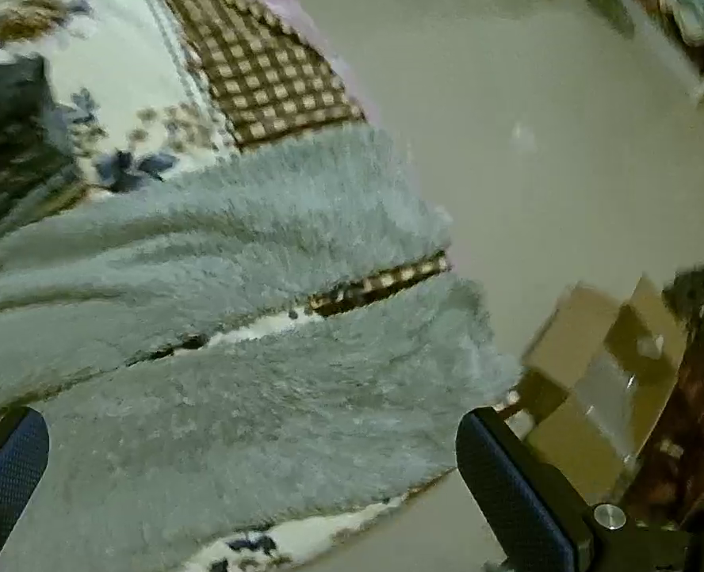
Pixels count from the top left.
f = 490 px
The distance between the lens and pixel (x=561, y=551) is 7.7 cm.
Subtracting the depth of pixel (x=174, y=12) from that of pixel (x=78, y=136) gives -9.9 cm.
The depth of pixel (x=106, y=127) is 63.0 cm.
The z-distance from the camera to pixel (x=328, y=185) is 67.1 cm.
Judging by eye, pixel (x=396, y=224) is 66.8 cm from the camera.
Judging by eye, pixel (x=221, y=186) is 62.1 cm from the camera.
